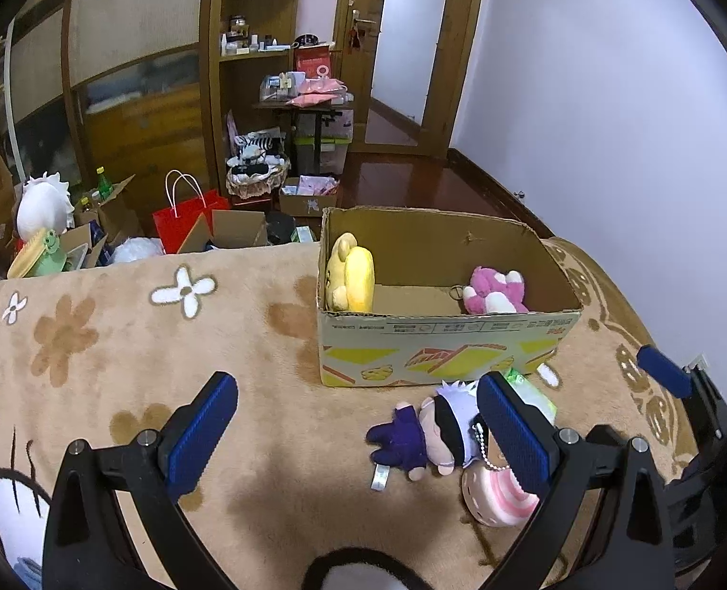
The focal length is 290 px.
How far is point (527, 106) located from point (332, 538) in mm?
1845

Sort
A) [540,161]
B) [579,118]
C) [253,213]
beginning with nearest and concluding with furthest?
1. [253,213]
2. [579,118]
3. [540,161]

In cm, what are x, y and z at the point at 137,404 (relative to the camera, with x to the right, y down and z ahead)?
(-22.9, 11.3, 21.6)

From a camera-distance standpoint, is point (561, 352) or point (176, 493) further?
point (561, 352)

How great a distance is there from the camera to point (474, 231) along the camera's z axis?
31.6cm

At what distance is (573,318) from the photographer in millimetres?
218

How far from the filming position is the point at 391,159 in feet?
6.09

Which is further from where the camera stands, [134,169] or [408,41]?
[408,41]

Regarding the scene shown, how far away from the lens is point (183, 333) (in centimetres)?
28.5

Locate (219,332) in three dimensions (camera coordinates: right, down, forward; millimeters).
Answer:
(-158, 42, 293)

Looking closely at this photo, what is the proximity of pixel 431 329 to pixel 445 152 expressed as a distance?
213.2 centimetres

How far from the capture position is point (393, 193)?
1513 millimetres

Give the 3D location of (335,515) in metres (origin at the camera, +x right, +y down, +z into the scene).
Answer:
(-0.022, 0.178, 0.186)

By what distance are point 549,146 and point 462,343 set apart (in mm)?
1501

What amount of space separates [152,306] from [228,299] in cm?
10.8

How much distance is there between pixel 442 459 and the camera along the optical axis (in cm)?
20.3

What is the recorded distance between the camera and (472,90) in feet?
5.10

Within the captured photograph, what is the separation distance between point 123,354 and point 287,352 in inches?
8.04

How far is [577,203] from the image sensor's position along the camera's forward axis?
3.525ft

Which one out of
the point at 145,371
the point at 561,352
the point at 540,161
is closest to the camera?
the point at 145,371

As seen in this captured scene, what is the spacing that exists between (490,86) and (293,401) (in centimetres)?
202.3

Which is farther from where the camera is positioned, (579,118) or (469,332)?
(579,118)

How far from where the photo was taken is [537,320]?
0.690ft
